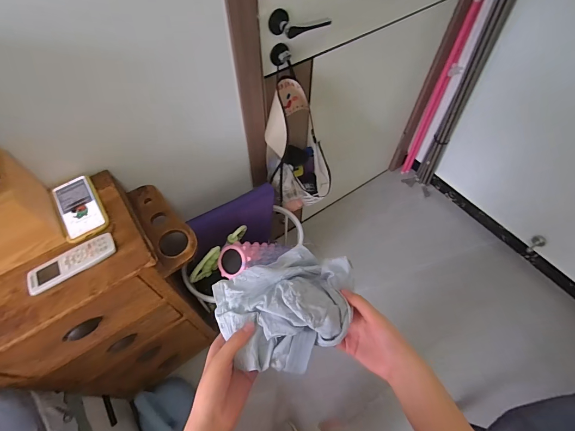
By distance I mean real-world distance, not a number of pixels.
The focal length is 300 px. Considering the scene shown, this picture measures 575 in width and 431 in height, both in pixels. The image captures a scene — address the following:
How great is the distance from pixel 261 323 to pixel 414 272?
1.850 m

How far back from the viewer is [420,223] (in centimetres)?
190.6

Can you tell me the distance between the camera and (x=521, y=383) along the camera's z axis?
1591 mm

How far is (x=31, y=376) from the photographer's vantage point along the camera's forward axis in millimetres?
631

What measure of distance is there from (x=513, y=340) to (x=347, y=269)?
1.729 meters

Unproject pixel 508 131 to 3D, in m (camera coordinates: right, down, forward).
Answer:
(0.928, -0.355, 1.312)

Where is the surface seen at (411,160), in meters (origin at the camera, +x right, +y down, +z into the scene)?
(0.704, -0.313, 1.755)

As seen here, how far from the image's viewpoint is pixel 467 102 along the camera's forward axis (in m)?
1.390

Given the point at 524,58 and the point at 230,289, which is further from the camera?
the point at 524,58

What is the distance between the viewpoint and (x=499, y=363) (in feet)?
5.458

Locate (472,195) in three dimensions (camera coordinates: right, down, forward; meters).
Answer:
(0.962, -0.105, 1.617)

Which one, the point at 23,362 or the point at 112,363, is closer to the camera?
the point at 23,362

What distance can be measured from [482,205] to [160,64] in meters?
1.602

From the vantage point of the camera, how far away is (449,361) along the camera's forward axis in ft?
6.067

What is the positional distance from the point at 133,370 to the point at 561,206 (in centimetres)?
171.5

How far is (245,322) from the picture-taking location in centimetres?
36.7

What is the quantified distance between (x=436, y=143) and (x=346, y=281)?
1.472 m

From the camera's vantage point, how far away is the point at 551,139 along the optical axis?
116.6cm

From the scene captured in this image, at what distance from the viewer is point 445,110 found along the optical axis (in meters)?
1.463

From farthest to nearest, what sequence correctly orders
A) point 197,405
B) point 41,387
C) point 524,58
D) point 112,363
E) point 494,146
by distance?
1. point 494,146
2. point 524,58
3. point 112,363
4. point 41,387
5. point 197,405

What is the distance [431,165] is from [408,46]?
64.1cm

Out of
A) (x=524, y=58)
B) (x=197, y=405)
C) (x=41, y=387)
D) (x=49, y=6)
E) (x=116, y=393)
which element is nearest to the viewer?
(x=197, y=405)

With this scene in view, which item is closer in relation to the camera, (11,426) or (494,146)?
(11,426)
